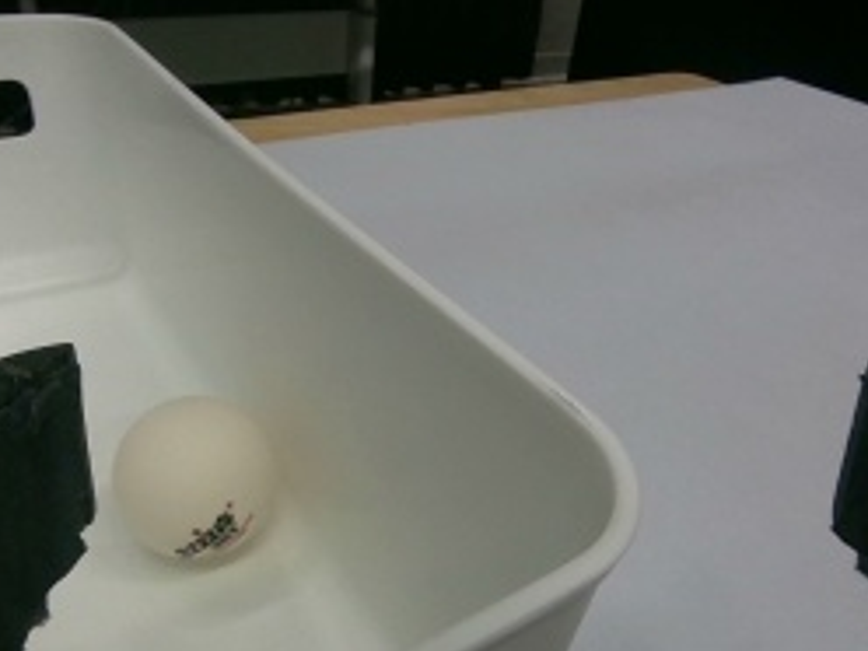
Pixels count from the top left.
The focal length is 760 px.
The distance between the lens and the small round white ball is seven inches.
